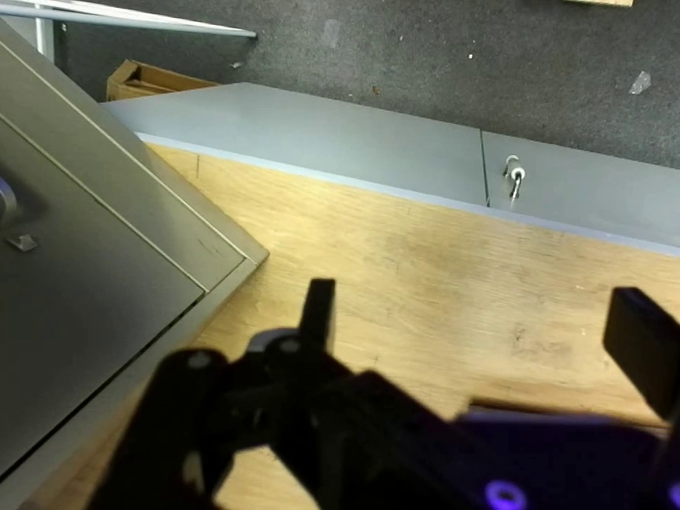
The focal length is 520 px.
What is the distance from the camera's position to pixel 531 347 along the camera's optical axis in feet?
1.59

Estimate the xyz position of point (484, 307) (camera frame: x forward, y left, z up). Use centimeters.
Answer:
(47.9, -13.5, -4.9)

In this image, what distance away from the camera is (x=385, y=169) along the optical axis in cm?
58.1

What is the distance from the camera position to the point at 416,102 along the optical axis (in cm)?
99.8

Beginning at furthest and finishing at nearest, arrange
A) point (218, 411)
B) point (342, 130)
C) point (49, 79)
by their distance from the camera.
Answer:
1. point (342, 130)
2. point (49, 79)
3. point (218, 411)

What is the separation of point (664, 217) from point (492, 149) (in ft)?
0.94

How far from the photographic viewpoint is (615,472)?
0.08 meters

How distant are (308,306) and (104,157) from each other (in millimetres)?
362

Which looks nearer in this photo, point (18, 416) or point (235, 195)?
point (18, 416)

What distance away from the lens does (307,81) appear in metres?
1.03

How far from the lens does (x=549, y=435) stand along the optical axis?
91 mm

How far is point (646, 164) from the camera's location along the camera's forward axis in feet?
3.07

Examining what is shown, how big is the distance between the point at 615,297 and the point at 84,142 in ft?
1.37

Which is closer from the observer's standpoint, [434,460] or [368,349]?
[434,460]

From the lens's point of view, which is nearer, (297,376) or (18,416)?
(297,376)

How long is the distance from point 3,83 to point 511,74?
0.80m

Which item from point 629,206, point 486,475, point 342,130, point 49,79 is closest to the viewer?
point 486,475

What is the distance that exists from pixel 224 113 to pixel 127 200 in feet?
0.92

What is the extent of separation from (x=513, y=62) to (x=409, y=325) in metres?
0.65

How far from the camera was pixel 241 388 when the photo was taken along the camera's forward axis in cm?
11.3

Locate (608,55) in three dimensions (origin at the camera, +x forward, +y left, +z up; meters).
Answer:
(0.898, -0.472, 0.352)

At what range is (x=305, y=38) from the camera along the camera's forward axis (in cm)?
100.3

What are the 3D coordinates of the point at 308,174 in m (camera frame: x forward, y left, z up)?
(0.472, 0.028, 0.073)
